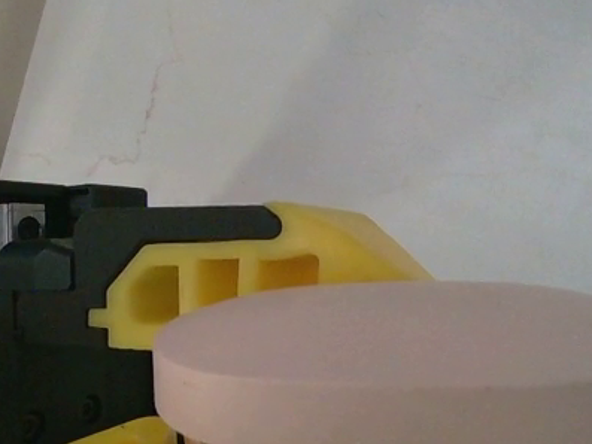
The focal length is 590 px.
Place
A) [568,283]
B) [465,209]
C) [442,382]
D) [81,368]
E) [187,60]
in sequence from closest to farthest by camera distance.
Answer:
[442,382] < [81,368] < [568,283] < [465,209] < [187,60]

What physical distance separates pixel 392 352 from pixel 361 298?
2.0 cm

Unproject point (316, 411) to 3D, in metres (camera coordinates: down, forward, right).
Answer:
(0.019, 0.059, 0.002)

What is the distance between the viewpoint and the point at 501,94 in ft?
1.129

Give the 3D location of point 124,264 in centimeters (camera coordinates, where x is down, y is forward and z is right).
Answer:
(0.8, 11.1, -3.3)

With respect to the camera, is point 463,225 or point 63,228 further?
point 463,225

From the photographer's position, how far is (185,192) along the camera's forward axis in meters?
0.472

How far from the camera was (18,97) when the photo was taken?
0.664 metres

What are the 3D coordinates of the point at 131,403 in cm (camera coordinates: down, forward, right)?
(4.2, 13.2, -3.8)

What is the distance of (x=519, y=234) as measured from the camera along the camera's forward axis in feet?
1.106

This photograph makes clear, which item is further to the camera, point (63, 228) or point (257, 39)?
point (257, 39)

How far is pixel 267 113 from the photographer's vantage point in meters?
0.430

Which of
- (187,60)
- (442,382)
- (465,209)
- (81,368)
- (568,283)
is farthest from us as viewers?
(187,60)

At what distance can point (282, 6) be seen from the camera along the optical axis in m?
0.425

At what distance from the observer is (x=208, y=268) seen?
0.345 ft

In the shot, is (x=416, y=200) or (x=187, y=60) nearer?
(x=416, y=200)

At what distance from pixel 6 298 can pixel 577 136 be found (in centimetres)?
29.7

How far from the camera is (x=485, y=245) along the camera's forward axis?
0.347m

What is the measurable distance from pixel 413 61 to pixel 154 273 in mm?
301

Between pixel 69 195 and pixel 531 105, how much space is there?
0.899 feet

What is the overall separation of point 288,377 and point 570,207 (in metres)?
0.301

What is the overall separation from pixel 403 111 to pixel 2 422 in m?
0.306

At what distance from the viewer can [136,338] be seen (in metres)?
0.110
